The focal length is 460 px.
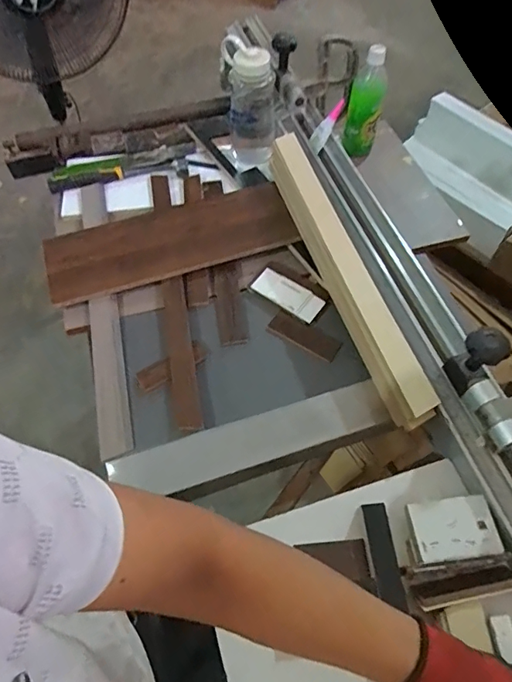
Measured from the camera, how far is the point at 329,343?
0.74m

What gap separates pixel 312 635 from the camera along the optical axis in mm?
360

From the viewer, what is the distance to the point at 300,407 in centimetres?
64.9

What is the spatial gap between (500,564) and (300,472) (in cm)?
26.1

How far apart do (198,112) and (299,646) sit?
1010 mm

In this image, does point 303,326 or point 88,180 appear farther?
point 88,180

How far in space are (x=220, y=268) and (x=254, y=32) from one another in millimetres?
598

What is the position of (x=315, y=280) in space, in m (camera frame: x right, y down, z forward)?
(0.103, -0.106, 0.801)

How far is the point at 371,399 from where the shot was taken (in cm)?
65.2

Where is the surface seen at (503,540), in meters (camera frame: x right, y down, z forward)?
(0.277, 0.223, 0.512)

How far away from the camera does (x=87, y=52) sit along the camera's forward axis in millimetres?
1117

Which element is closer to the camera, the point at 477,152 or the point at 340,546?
the point at 340,546

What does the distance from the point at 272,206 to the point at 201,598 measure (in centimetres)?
66.9

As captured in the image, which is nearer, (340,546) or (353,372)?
(340,546)

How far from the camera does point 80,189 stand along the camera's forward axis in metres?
0.89

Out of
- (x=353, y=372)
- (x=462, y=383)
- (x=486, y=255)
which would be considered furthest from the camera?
(x=486, y=255)

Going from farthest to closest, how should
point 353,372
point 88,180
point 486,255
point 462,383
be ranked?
1. point 486,255
2. point 88,180
3. point 353,372
4. point 462,383

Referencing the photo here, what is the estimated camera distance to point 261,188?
0.88m

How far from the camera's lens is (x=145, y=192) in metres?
0.89

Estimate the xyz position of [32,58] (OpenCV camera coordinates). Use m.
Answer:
(-0.494, -0.624, 1.012)

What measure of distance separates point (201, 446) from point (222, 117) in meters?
0.78

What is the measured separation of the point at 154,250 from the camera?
0.81m

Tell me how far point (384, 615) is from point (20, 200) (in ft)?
7.62
